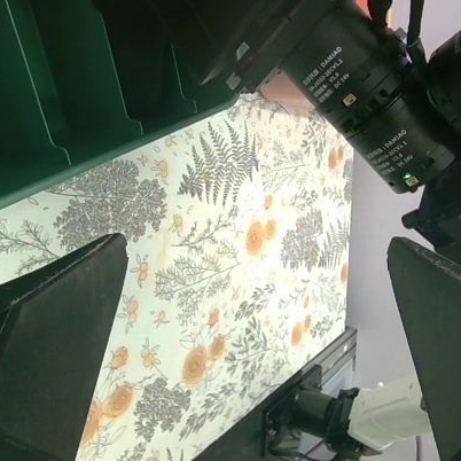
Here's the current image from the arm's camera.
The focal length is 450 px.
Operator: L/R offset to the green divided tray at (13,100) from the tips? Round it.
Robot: 14 cm left
